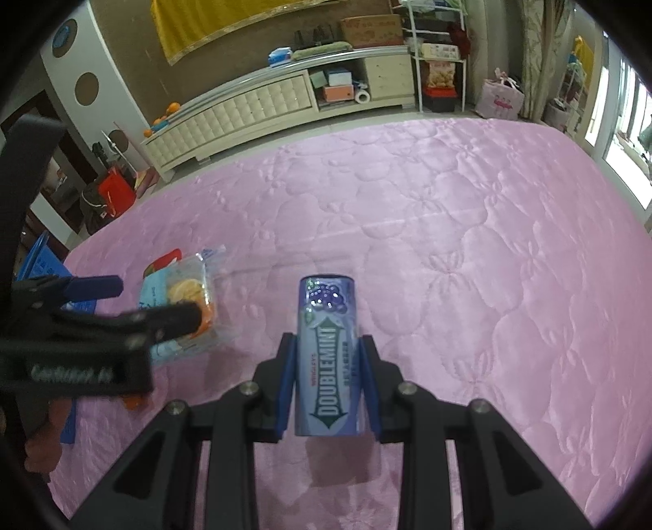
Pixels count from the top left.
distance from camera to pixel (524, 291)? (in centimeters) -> ~12.7 centimetres
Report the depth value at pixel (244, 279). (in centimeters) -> ~18.7 centimetres
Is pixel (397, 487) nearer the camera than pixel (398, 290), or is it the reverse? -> pixel (397, 487)
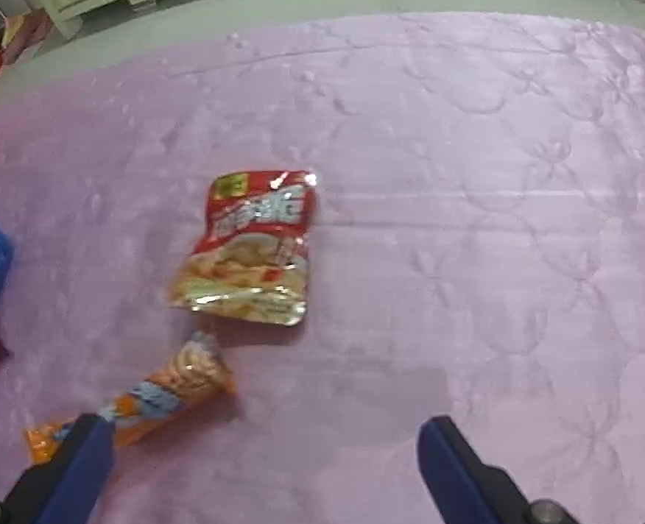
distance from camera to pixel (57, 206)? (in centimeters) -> ~24.3 centimetres
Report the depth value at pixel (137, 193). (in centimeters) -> ~23.5 centimetres
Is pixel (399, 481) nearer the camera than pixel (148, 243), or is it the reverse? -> pixel (399, 481)
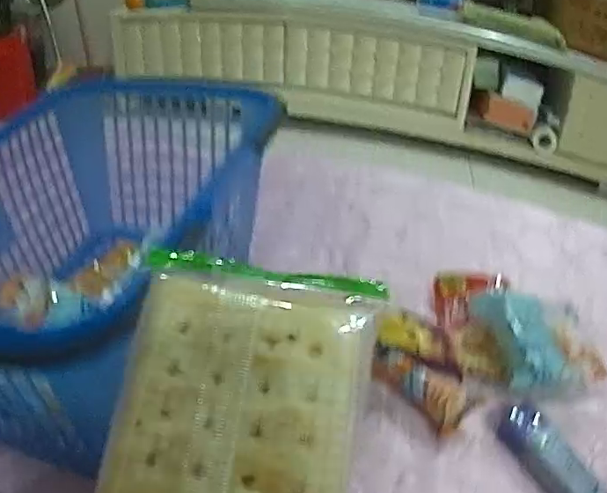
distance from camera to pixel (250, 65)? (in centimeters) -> ~150.9 centimetres
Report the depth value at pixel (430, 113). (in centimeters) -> ~150.4 centimetres
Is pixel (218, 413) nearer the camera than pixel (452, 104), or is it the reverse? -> pixel (218, 413)
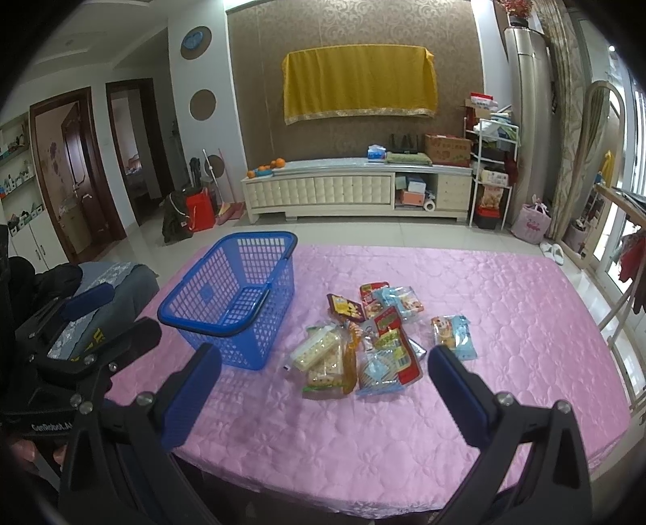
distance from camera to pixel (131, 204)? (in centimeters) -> ~210.3 centimetres
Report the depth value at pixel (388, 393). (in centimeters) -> ~31.0 centimetres
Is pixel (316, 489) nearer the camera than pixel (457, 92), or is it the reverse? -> pixel (316, 489)
